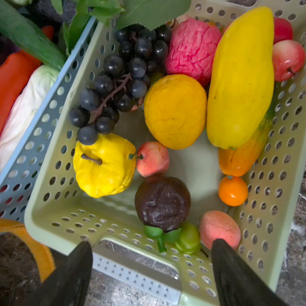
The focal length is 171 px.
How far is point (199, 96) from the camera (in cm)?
16.3
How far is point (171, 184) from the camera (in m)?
0.174
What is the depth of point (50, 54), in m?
0.166
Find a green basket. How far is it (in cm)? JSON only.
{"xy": [299, 111], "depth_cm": 16.2}
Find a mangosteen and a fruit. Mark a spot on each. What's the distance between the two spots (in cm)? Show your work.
Mangosteen: at (162, 203), depth ≈ 16.6 cm
Fruit: at (175, 111), depth ≈ 16.0 cm
Gap across the image ≈ 8.3 cm
Depth gap = 16.6 - 16.0 = 0.6 cm
Straight-line distance = sqrt(gap across the image^2 + depth gap^2) = sqrt(8.3^2 + 0.6^2) = 8.3 cm
